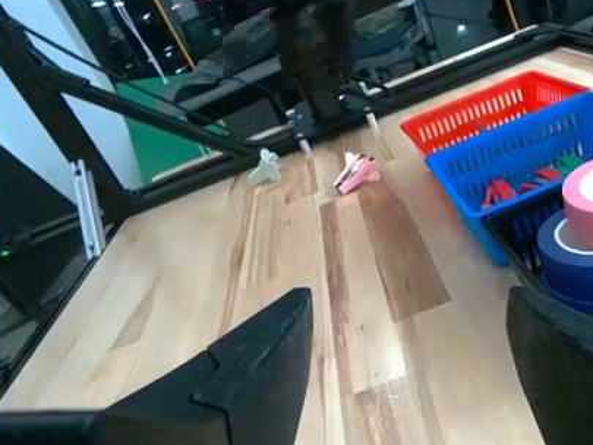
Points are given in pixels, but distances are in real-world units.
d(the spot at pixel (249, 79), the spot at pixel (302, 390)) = 1.155 metres
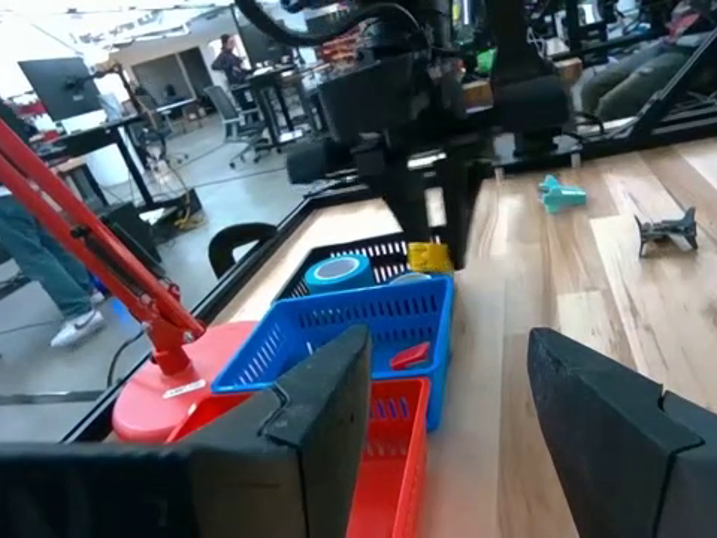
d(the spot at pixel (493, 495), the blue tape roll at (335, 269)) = 0.251 metres
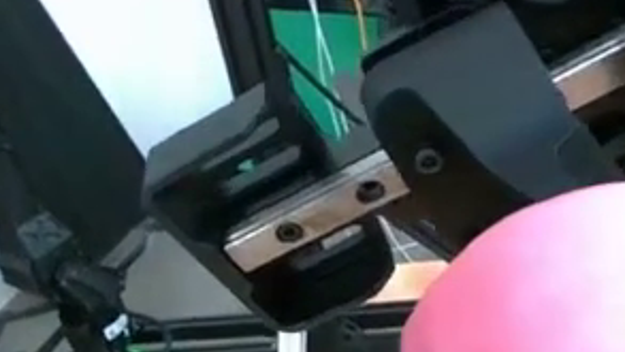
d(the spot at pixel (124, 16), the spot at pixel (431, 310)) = 2.803 metres
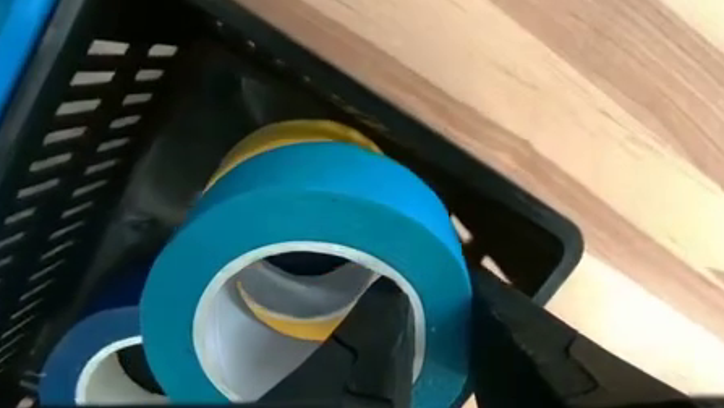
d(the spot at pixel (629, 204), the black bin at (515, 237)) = 0.079 metres
